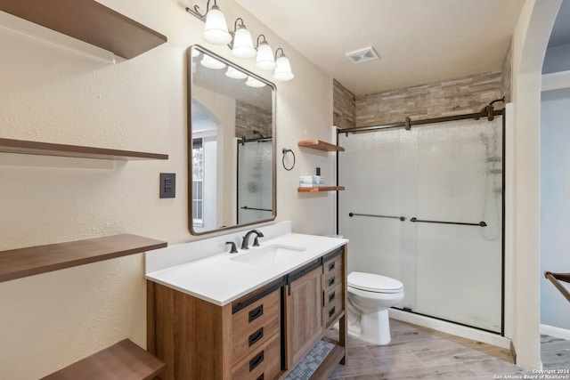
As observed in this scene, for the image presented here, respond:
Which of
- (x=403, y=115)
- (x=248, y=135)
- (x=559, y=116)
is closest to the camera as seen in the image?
(x=248, y=135)

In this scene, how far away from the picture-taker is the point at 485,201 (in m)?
2.31

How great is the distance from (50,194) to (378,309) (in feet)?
7.43

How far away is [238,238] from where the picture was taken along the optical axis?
5.57ft

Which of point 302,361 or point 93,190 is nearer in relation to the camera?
point 93,190

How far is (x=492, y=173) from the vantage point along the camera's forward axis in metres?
2.28

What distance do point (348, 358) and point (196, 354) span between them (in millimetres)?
1455

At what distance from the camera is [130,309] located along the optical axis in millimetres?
1180

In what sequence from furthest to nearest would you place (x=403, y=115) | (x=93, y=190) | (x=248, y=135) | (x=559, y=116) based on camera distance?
(x=403, y=115)
(x=559, y=116)
(x=248, y=135)
(x=93, y=190)

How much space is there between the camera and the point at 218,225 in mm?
1582

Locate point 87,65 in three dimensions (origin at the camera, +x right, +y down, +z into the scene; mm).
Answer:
(-761, -481, 1046)

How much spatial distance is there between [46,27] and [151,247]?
84 cm

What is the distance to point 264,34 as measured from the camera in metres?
1.94

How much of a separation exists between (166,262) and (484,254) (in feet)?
8.23

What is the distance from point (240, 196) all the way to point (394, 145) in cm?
176

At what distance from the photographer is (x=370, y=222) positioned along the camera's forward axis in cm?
288

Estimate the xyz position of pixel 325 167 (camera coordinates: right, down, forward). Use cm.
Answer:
(42, -23, 284)

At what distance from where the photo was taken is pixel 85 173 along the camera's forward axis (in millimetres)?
1047

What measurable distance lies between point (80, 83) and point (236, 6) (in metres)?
1.09

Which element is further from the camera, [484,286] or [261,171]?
[484,286]

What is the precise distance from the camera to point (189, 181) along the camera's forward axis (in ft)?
4.64

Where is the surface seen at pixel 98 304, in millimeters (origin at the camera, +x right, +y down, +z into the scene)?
(-743, 458, 1080)

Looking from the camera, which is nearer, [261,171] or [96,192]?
[96,192]
